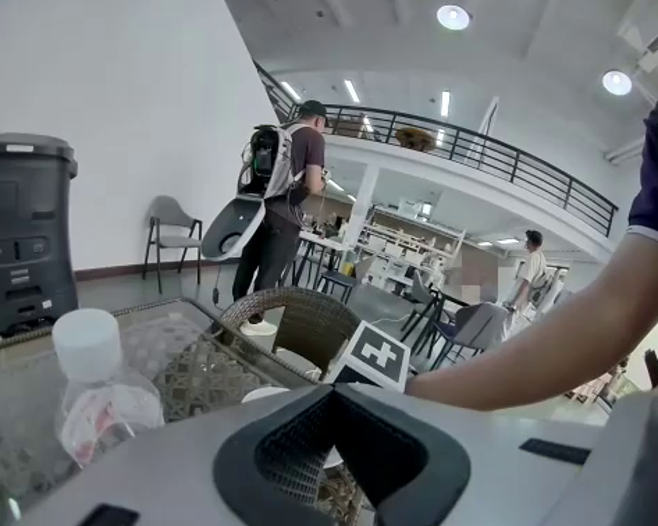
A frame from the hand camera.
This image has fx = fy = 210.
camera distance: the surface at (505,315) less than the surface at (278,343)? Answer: no
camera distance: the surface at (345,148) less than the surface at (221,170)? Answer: no
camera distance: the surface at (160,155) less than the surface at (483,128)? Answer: yes
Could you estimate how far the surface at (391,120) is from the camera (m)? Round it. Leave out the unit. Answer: 3.9
